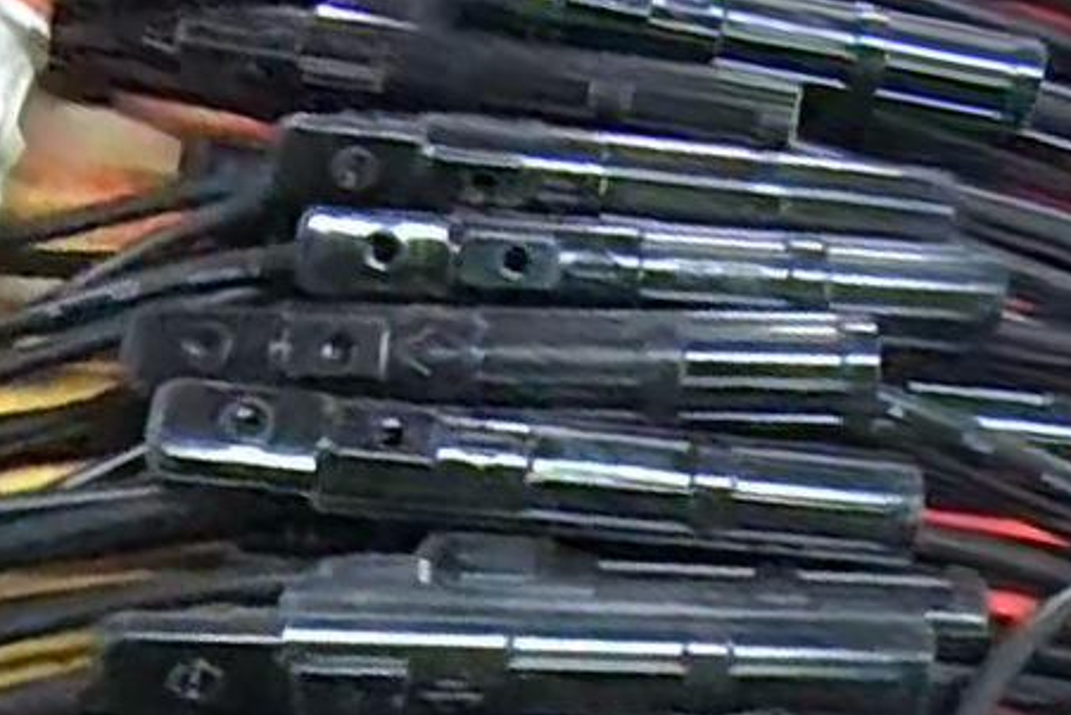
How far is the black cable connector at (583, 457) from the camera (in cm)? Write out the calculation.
Endpoints: (146, 432), (922, 515)
Real size ≈ 19.7 cm
Size in pixels = sqrt((922 - 146)^2 + (515 - 432)^2) = 780 px
Focal length ≈ 1530 px
Distance = focal length * real size / size in pixels = 1530 * 19.7 / 780 = 38.6 cm
